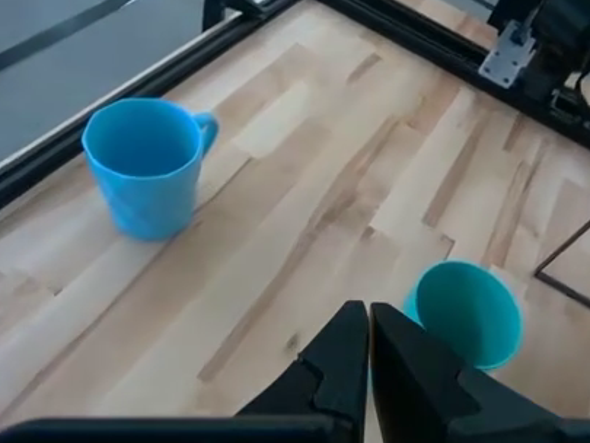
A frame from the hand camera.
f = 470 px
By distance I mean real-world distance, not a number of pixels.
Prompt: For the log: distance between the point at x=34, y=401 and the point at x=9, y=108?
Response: 162.8 centimetres

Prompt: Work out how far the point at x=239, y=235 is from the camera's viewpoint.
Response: 45.8 centimetres

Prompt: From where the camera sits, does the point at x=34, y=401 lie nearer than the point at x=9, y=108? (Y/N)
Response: Y

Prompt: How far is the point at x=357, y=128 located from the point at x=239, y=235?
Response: 21.8 centimetres

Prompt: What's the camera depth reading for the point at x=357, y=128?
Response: 57.9 centimetres

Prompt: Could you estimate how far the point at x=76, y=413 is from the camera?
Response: 34.3 centimetres

